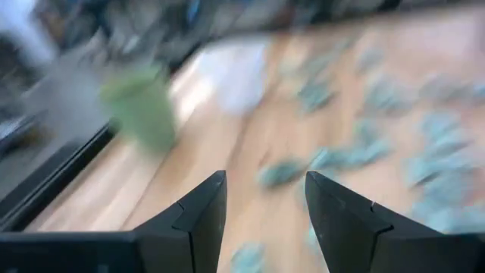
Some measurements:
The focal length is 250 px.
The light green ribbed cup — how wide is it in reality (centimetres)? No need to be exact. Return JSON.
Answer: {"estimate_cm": 7}
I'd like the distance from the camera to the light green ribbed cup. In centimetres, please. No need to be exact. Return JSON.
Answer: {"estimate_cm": 29}
